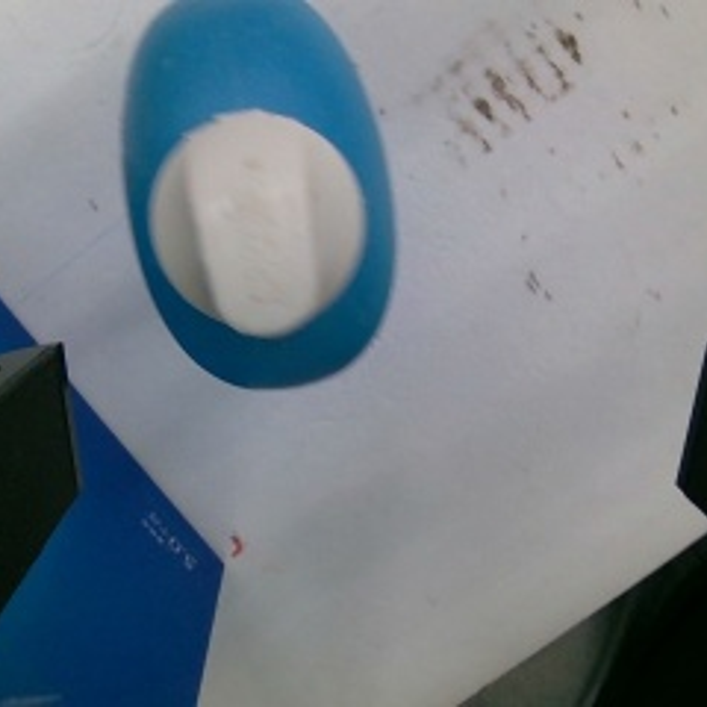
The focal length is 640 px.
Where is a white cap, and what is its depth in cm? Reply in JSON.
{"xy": [257, 204], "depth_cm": 8.9}
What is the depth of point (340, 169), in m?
0.097
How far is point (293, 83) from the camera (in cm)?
11.7
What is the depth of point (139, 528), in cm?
26.0
